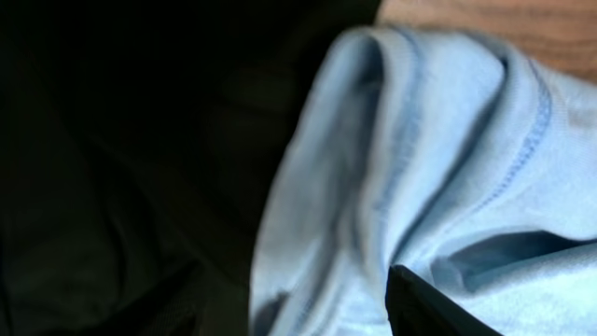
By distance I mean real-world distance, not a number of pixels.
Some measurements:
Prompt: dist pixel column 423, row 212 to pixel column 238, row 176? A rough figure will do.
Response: 76 millimetres

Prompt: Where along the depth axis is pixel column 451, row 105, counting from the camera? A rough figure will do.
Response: 95 millimetres

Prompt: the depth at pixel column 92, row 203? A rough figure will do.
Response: 122 millimetres

